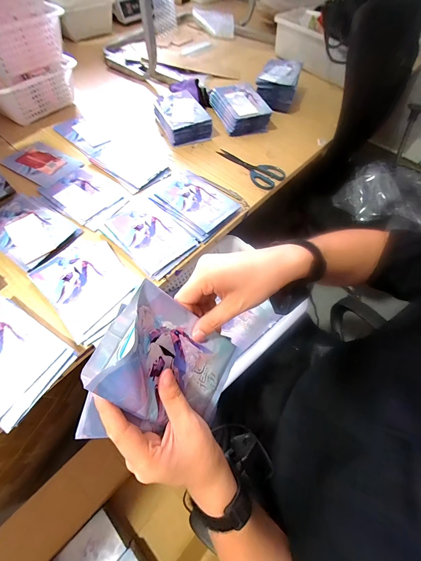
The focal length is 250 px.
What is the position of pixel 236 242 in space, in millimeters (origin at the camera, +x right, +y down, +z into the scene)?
(65, -93, 611)

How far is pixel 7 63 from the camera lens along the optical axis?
625 mm

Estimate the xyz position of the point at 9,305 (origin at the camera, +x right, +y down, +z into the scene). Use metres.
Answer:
(-0.345, 0.043, 0.425)

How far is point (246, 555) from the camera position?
0.980ft

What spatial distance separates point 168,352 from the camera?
0.270 metres

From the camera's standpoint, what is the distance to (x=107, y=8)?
3.393ft

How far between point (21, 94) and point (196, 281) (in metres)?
0.805

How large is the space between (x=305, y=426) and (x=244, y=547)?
0.558ft

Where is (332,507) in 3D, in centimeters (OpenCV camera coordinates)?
(12.9, 24.0, 26.3)

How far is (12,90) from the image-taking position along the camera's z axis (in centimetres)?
64.7

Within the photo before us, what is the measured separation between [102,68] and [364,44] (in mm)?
893

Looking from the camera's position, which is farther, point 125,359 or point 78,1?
point 78,1

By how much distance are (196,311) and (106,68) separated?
1125mm

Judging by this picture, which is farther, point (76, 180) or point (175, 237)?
point (76, 180)

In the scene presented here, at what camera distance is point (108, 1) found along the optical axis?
40.01 inches

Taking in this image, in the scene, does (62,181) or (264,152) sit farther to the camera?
(264,152)

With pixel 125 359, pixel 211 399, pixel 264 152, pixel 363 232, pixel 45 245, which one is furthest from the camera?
pixel 264 152

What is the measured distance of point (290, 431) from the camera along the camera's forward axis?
416mm

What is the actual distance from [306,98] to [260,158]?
1.478 feet

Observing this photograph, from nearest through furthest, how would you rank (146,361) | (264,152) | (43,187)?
(146,361) → (43,187) → (264,152)

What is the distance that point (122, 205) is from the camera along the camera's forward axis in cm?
58.1

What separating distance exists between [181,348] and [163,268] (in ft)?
0.790

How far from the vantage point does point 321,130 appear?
83.2cm
